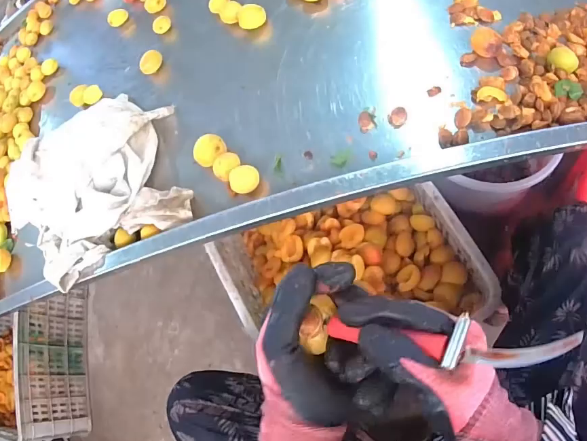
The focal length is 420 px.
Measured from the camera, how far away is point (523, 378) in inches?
14.84

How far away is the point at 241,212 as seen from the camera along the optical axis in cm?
48.1

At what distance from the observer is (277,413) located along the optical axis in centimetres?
28.1

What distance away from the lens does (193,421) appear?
47.4 cm

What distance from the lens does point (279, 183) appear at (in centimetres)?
54.5

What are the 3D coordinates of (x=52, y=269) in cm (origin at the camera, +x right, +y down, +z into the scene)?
(-37.2, 5.9, 56.1)

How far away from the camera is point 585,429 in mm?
321

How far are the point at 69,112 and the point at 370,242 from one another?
668mm

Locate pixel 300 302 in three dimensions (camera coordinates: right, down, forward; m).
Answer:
(0.005, 0.059, 0.295)

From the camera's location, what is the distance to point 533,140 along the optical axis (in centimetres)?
39.2

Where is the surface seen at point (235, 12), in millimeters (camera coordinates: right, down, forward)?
(-105, -349, 636)

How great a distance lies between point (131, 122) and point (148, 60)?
6.42 inches

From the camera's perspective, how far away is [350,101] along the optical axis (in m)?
0.547

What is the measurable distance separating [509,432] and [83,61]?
40.01 inches

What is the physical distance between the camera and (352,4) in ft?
2.096
